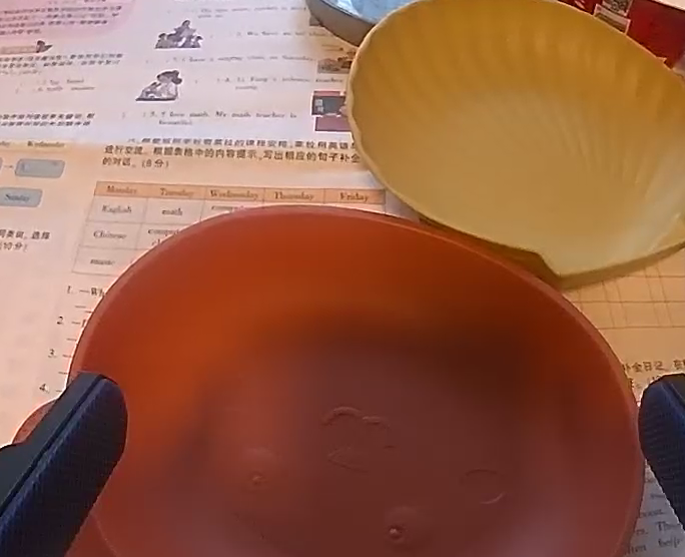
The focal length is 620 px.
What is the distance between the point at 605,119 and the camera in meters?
0.24

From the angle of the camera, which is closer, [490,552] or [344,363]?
[490,552]

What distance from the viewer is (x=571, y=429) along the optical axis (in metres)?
0.16

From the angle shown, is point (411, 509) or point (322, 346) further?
point (322, 346)

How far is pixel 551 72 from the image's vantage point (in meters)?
0.25

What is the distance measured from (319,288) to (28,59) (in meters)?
0.21

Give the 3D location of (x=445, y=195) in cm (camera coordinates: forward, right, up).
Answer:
(21.6, 3.6, 2.9)

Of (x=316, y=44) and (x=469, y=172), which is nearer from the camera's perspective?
(x=469, y=172)

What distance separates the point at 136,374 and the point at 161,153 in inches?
4.08

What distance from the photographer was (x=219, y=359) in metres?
0.18

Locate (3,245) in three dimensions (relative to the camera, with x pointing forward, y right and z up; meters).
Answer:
(0.213, -0.131, 0.009)

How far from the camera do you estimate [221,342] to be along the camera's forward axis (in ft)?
0.61

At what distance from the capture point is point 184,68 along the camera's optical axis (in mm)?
269

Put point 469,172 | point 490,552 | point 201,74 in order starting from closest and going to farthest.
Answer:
point 490,552 < point 469,172 < point 201,74

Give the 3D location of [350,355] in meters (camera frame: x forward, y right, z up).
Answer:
(0.189, 0.002, -0.024)

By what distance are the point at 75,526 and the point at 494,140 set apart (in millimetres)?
202

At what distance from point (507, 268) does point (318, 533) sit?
0.309 feet

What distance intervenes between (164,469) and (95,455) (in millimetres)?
67

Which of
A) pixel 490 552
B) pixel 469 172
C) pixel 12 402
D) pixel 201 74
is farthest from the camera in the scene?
pixel 201 74

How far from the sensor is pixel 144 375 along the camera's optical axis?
0.561ft

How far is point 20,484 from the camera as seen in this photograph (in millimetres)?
80

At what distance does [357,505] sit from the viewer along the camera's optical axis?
166 mm

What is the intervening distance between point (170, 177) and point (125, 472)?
0.390 ft
